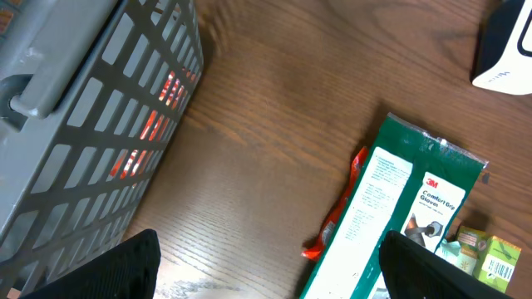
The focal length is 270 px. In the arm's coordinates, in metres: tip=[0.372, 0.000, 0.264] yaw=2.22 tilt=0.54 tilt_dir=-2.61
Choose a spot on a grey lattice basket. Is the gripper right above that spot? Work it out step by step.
Grey lattice basket: at (84, 138)
Going straight down, the gripper lands at: (252, 191)
Offset right in the picture ≈ -0.096 m
Offset up in the picture ≈ 0.043 m
Picture right, in the arm's axes = (cos(yaw), sin(yaw)) = (cos(2.22), sin(2.22)) = (-0.605, 0.797)
Picture up, in the arm's axes = (-sin(yaw), cos(yaw)) = (-0.797, -0.605)
Move = offset right * picture right + offset up * picture up = -0.096 * (-0.605, 0.797) + 0.043 * (-0.797, -0.605) = (0.024, -0.103) m
New position = tip + move = (0.372, 0.000) + (0.024, -0.103) = (0.396, -0.103) m
Length of the move = sqrt(0.024^2 + (-0.103)^2) = 0.106 m
Lined up (within 0.02 m)? 0.106 >= 0.02, so no
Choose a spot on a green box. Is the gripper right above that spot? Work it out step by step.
Green box: at (497, 257)
Going straight down, the gripper lands at: (252, 191)
Offset right in the picture ≈ 0.293 m
Offset up in the picture ≈ -0.074 m
Picture right, in the arm's axes = (cos(yaw), sin(yaw)) = (cos(2.22), sin(2.22)) = (-0.605, 0.797)
Picture up, in the arm's axes = (-sin(yaw), cos(yaw)) = (-0.797, -0.605)
Move = offset right * picture right + offset up * picture up = 0.293 * (-0.605, 0.797) + (-0.074) * (-0.797, -0.605) = (-0.118, 0.278) m
New position = tip + move = (0.372, 0.000) + (-0.118, 0.278) = (0.254, 0.278) m
Length of the move = sqrt((-0.118)^2 + 0.278^2) = 0.302 m
Lined up (within 0.02 m)? 0.302 >= 0.02, so no
